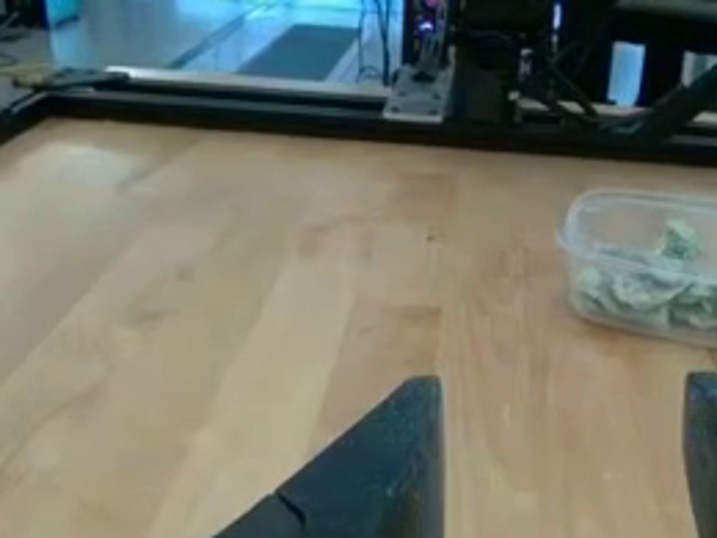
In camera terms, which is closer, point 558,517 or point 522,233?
point 558,517

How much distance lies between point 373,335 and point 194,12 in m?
4.705

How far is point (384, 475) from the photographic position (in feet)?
0.258

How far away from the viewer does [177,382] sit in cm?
41.5

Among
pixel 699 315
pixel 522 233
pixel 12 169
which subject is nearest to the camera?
pixel 699 315

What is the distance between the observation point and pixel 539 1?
69.0 cm

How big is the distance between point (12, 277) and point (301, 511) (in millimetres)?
473

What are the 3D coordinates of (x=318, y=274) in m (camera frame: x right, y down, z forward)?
(-0.021, 0.003, 0.516)

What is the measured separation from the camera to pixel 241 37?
176.51 inches

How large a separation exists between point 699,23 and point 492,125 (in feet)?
1.643

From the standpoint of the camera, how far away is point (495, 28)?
2.328 feet

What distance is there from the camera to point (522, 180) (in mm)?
660

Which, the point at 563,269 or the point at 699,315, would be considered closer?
the point at 699,315

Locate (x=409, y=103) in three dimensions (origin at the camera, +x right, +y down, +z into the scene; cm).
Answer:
(4.7, -14.5, 78.0)

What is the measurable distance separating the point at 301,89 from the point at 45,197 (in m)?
0.280

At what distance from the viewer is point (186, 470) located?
1.174ft

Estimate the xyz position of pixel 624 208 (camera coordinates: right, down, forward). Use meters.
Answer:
(0.154, -0.035, 0.501)

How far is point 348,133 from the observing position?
0.748m

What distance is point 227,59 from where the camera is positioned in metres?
4.219

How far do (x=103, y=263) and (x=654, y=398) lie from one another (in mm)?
312

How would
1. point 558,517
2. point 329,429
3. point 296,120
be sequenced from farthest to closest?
point 296,120
point 329,429
point 558,517

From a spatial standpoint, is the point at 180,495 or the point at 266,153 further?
the point at 266,153

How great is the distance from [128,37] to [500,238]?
14.020ft
